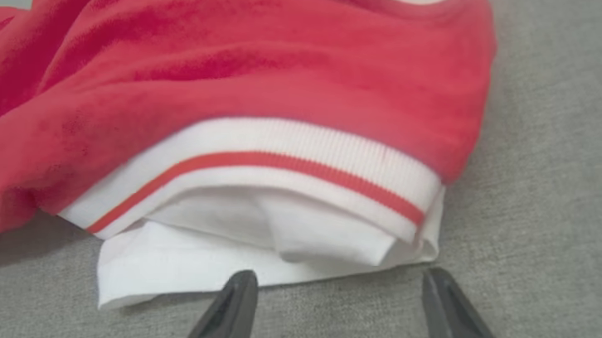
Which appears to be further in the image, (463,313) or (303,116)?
(303,116)

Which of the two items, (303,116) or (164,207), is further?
(164,207)

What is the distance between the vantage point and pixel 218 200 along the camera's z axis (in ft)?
0.363

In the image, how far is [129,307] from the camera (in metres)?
0.142

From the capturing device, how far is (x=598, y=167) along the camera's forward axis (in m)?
0.101

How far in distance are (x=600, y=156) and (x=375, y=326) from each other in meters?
0.074

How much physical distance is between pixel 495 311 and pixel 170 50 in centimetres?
16.0

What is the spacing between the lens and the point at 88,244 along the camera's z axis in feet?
0.550

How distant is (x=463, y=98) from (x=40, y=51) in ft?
0.754

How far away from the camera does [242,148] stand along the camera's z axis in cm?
10.3

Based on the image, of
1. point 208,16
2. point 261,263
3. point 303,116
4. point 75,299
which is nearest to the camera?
point 303,116

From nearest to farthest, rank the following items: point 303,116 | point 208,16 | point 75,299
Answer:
point 303,116, point 75,299, point 208,16

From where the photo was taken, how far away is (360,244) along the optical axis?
0.090 m

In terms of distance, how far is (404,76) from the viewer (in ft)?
0.376

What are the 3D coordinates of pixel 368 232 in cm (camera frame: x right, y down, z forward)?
(1.5, 1.4, 9.0)

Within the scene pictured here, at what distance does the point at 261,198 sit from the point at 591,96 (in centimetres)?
9.7

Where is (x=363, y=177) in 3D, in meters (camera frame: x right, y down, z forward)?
(0.014, 0.002, 0.090)

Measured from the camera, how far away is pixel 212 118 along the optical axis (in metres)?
0.114

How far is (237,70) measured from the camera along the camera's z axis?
135 mm

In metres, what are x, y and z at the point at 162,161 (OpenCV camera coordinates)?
(-0.040, -0.002, 0.123)

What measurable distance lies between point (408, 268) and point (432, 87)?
0.161ft

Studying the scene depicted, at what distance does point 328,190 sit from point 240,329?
0.035 m
